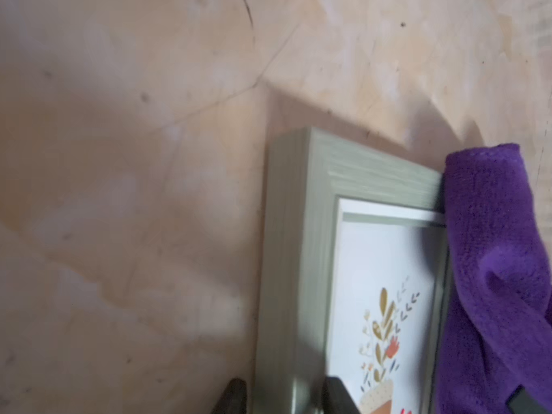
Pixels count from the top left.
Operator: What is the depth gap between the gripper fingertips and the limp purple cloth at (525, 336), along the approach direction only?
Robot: Looks like 26 millimeters.
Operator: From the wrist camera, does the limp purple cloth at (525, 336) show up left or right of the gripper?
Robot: It's right for the limp purple cloth at (525, 336).
